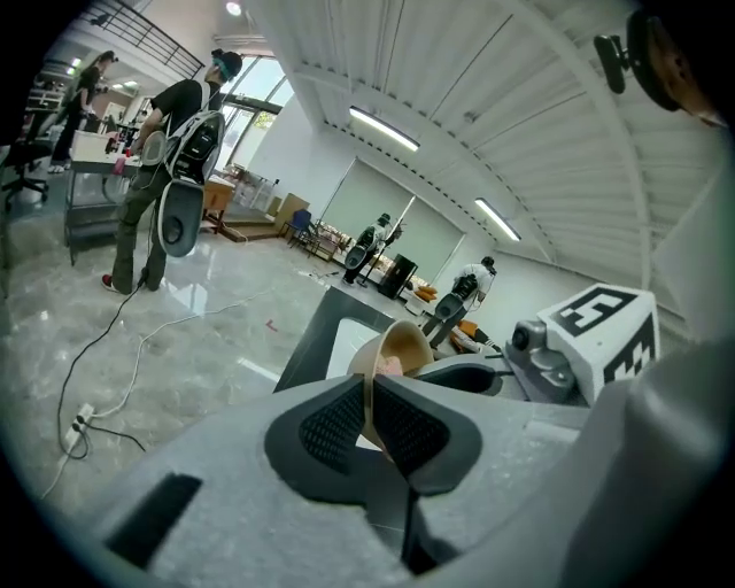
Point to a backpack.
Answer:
(172, 172)

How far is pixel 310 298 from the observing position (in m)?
2.126

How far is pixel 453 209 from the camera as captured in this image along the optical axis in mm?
3956

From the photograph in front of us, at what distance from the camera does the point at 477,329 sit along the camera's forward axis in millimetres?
3454

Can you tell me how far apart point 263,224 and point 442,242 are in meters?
4.317

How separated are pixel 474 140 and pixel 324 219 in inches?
136.29

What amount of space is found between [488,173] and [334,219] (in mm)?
3336

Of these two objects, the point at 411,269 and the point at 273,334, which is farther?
the point at 411,269

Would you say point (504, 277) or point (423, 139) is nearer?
point (423, 139)

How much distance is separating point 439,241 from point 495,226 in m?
1.463

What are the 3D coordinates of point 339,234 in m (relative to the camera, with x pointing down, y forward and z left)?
(-1.311, 4.089, 0.673)

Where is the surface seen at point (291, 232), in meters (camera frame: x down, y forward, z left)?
(-1.303, 3.737, 1.760)

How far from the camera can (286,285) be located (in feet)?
6.722

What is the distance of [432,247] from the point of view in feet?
14.076

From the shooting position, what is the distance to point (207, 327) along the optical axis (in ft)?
3.065

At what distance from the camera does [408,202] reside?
3.986 meters

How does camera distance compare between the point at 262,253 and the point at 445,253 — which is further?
the point at 445,253

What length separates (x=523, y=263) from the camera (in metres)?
3.271
